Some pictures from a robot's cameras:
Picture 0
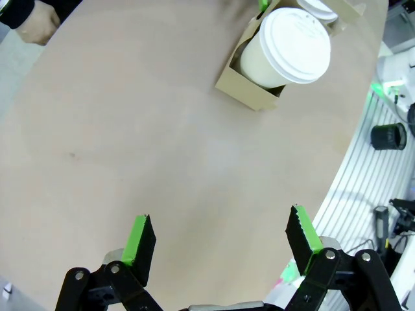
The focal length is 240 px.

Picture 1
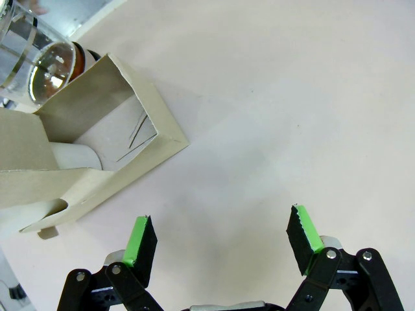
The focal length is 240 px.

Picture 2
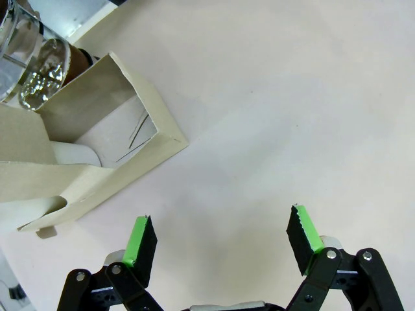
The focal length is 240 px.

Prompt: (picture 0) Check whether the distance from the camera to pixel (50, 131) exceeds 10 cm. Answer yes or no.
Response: Yes.

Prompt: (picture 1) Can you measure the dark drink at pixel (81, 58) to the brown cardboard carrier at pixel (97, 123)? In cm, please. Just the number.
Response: 9.1

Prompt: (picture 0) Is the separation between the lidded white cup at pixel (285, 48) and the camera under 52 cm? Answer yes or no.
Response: Yes.

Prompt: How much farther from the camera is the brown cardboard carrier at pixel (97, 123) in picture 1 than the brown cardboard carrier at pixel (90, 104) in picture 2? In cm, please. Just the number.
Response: 4.2

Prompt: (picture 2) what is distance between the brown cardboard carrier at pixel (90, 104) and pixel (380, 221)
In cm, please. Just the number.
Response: 34.3

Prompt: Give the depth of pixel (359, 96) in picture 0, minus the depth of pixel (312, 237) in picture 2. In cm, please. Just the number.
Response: 34.0

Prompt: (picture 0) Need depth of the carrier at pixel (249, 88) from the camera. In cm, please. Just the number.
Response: 32.0

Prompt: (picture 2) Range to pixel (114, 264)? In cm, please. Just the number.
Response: 8.9

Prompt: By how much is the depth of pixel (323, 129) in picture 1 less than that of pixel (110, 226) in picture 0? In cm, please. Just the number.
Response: 12.9

